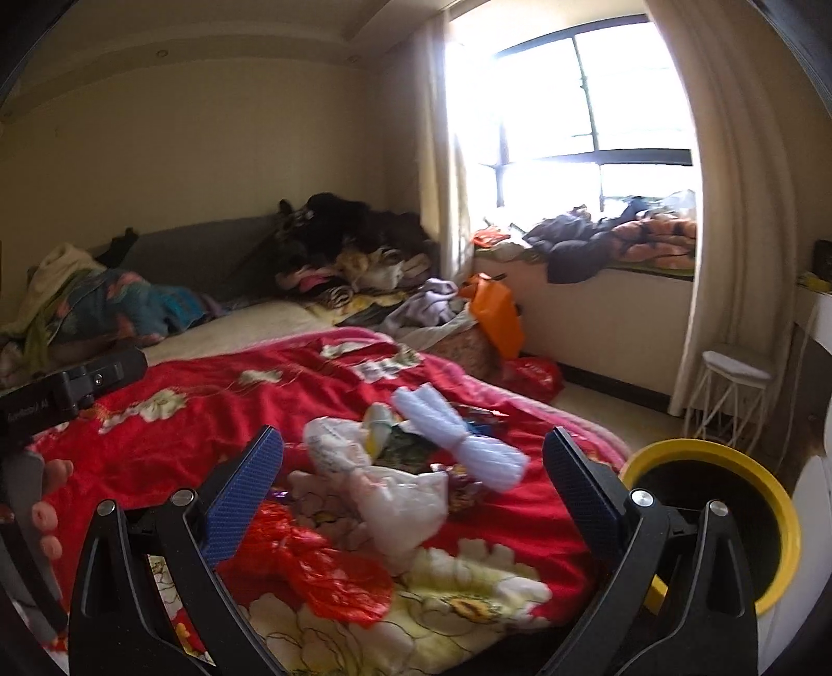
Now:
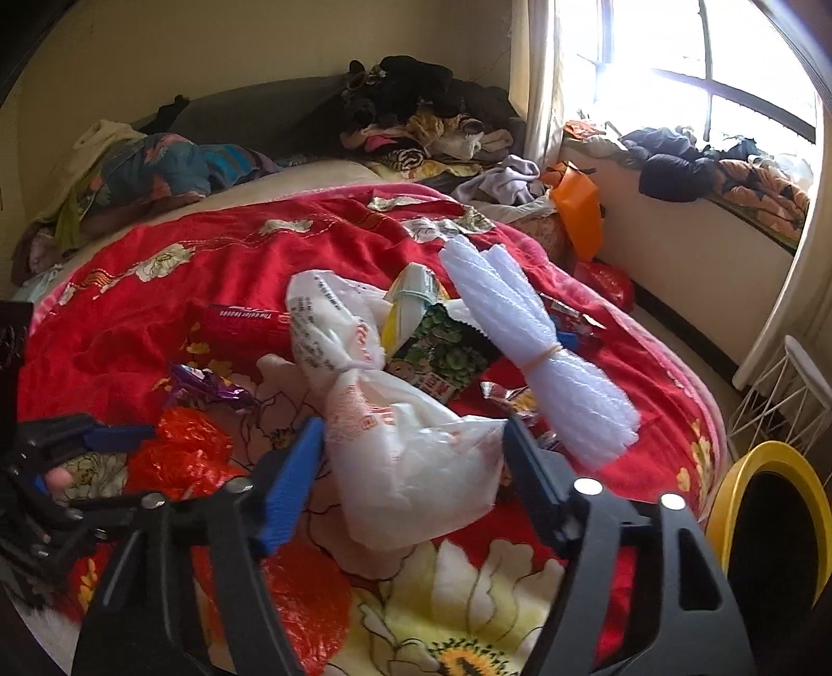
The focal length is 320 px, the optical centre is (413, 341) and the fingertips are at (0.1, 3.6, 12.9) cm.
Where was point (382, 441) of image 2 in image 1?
[382, 494]
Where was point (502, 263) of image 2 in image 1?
[428, 395]
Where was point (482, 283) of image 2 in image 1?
[417, 411]
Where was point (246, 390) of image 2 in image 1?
[289, 492]
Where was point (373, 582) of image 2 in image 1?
[398, 577]
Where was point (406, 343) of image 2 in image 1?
[383, 450]
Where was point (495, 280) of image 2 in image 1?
[424, 408]
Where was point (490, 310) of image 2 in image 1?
[425, 424]
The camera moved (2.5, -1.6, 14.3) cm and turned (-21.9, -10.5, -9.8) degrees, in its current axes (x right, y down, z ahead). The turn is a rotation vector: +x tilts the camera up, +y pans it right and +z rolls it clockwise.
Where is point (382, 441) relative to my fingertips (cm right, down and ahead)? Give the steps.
Same point in image 1: (382, 494)
Lens distortion: too large to triangulate
Depth ≈ 11.1 cm
Right of the camera = (x − centre x) × depth ÷ focal length = (382 − 413) × 11.1 ÷ 320 = -1.1 cm
Down from the camera = (y − centre y) × depth ÷ focal length = (441 − 341) × 11.1 ÷ 320 = 3.5 cm
From the fingertips = (right, down, depth) − fingertips = (-1.1, 3.5, 11.1) − (0.1, 3.6, 12.9) = (-1.2, -0.1, -1.8) cm
Between the fingers? yes
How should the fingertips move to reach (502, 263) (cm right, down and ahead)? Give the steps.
Same point in image 1: (428, 395)
Lens distortion: too large to triangulate
Depth ≈ 18.5 cm
Right of the camera ≈ 5.4 cm
Down from the camera ≈ -4.8 cm
From the fingertips = (right, down, depth) − fingertips = (5.4, -4.8, 18.5) − (0.1, 3.6, 12.9) = (5.3, -8.4, 5.6) cm
Between the fingers? no
